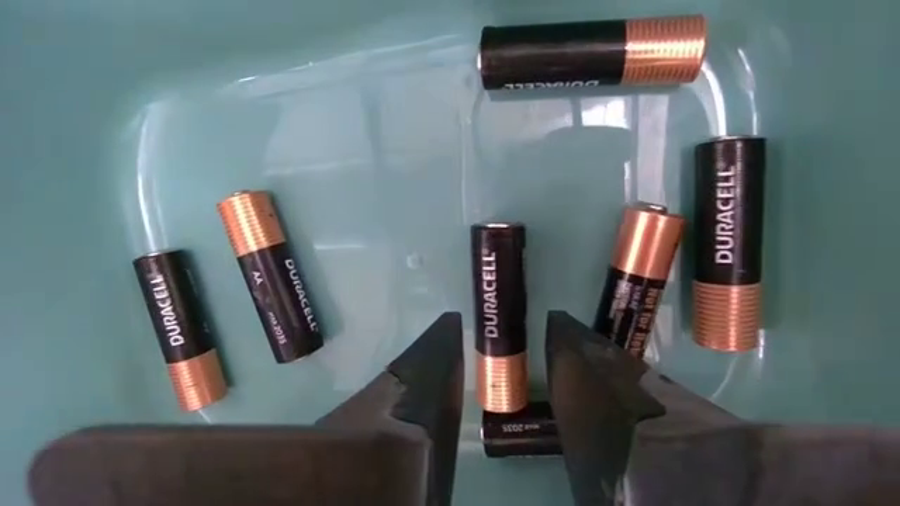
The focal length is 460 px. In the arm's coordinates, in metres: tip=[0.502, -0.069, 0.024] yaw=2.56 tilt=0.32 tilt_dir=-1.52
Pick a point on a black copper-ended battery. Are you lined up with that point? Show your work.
Black copper-ended battery: pixel (620, 51)
Going straight down, the gripper lands at: (499, 335)
Error right in the image ≈ 0.025 m
Error up in the image ≈ 0.064 m
Image right, in the arm's axes = (cos(yaw), sin(yaw)) = (cos(2.56), sin(2.56)) = (-0.836, 0.549)
Image up, in the arm's axes = (-sin(yaw), cos(yaw)) = (-0.549, -0.836)
Move = error right × image right + error up × image up = 0.025 × (-0.836, 0.549) + 0.064 × (-0.549, -0.836) = (-0.056, -0.040) m
New position = tip + move = (0.502, -0.069) + (-0.056, -0.040) = (0.446, -0.109) m
Distance to move = √((-0.056)² + (-0.040)²) = 0.069 m
Lined up (within 0.02 m)? 0.069 ≥ 0.02, so no
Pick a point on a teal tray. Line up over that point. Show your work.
Teal tray: pixel (179, 100)
Going straight down, the gripper lands at: (499, 335)
Error right in the image ≈ -0.092 m
Error up in the image ≈ 0.062 m
Image right, in the arm's axes = (cos(yaw), sin(yaw)) = (cos(2.56), sin(2.56)) = (-0.836, 0.549)
Image up, in the arm's axes = (-sin(yaw), cos(yaw)) = (-0.549, -0.836)
Move = error right × image right + error up × image up = -0.092 × (-0.836, 0.549) + 0.062 × (-0.549, -0.836) = (0.043, -0.102) m
New position = tip + move = (0.502, -0.069) + (0.043, -0.102) = (0.545, -0.171) m
Distance to move = √(0.043² + (-0.102)²) = 0.111 m
Lined up to begin with (within 0.02 m)? 0.111 ≥ 0.02, so no
